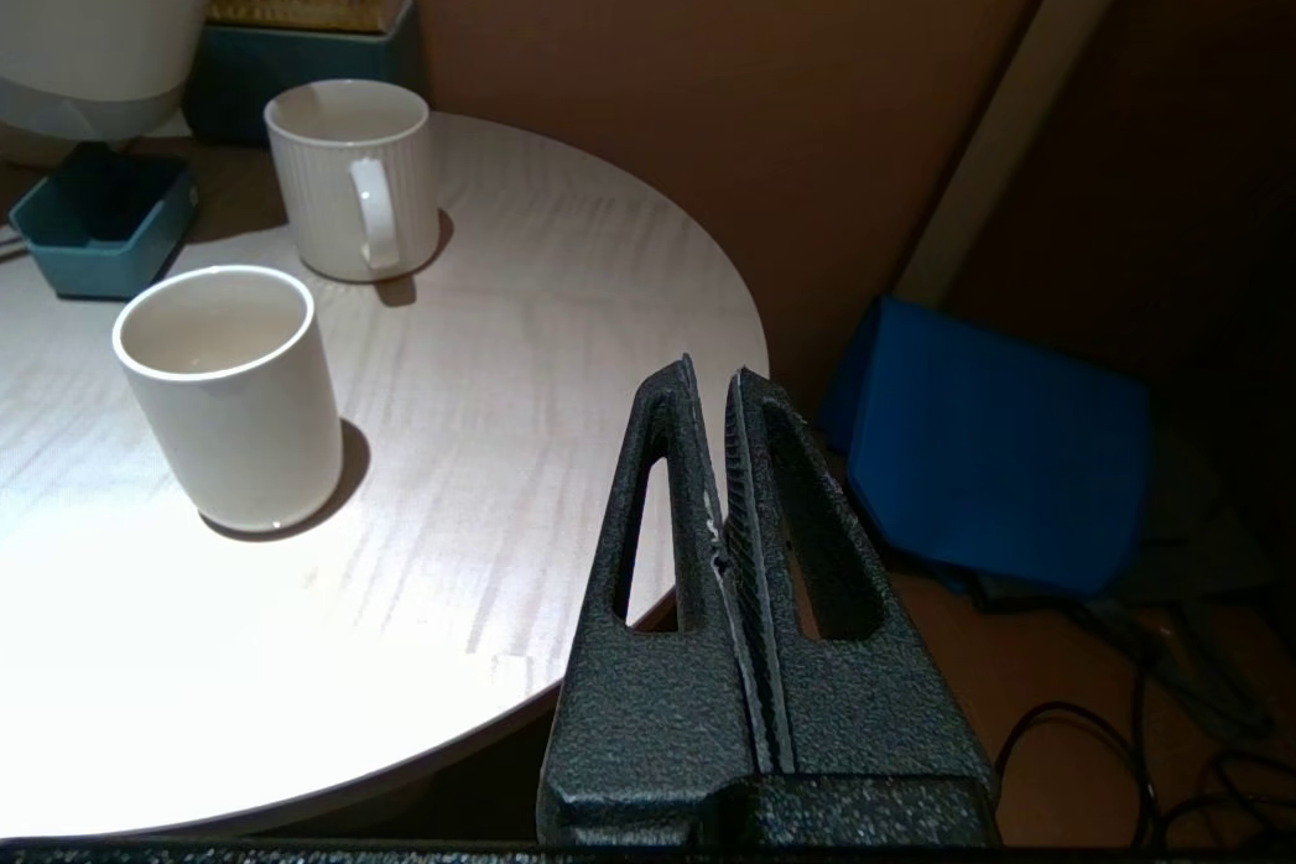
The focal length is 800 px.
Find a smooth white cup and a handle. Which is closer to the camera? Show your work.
Smooth white cup: at (217, 333), depth ≈ 34.6 cm
Handle: at (371, 185), depth ≈ 45.1 cm
Depths: 34.6 < 45.1
Closer: smooth white cup
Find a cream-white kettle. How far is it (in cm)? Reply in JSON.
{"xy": [57, 48], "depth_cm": 40.7}
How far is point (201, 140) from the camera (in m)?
0.631
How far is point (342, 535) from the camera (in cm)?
37.0
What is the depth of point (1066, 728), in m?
0.659
